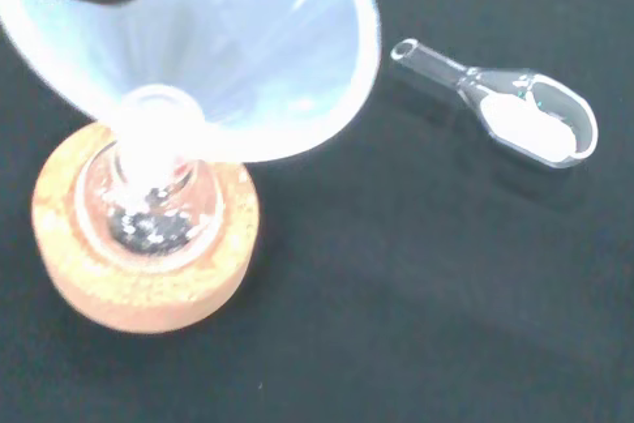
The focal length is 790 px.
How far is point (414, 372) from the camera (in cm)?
33.8
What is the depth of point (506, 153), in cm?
38.9
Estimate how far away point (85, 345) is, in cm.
30.1
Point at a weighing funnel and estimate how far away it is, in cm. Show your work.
Location: (525, 111)
Edge pixels: (395, 46), (595, 145)
Size in pixels = √((595 − 395)² + (145 − 46)²) = 223 px
Actual size ≈ 10.9 cm
Depth = focal length × actual size / size in pixels = 790 × 10.9 / 223 = 38.6 cm
